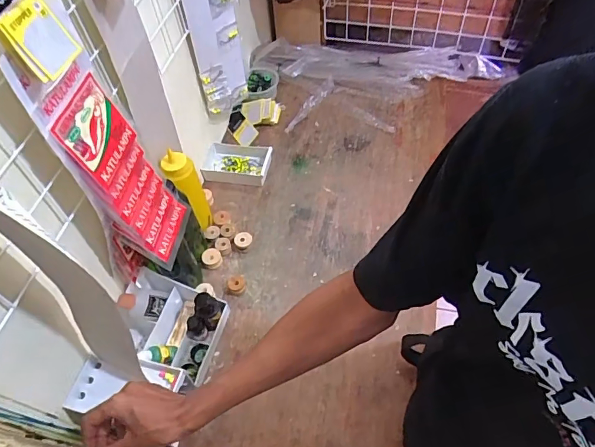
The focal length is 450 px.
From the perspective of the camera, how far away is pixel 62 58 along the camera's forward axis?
43.2 centimetres

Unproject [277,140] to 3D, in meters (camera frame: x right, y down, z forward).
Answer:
(-0.046, -0.193, 1.032)

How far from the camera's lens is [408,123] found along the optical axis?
102.3 cm

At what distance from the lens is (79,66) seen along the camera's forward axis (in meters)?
0.50

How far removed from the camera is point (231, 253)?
846 mm

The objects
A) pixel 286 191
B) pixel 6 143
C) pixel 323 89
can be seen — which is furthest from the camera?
pixel 323 89

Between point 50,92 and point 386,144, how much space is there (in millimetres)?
701

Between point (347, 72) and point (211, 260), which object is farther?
point (347, 72)

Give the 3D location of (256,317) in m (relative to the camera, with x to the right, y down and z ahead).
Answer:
(-0.070, 0.160, 0.757)

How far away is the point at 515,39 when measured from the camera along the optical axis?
1.13m

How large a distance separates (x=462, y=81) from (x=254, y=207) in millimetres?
665

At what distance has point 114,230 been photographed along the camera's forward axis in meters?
0.59

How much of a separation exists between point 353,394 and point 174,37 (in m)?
0.65

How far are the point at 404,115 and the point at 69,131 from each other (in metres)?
0.77

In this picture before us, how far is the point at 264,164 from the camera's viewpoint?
3.084ft

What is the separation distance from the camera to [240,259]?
0.84 m

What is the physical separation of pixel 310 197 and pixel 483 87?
64.8 cm

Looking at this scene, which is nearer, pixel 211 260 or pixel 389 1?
pixel 211 260

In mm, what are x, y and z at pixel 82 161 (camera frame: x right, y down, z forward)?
(-240, -69, 497)

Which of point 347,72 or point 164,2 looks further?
point 347,72

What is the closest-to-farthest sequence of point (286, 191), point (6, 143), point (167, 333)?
1. point (6, 143)
2. point (167, 333)
3. point (286, 191)

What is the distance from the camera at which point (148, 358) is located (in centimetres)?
67.0

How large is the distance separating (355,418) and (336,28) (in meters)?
1.03
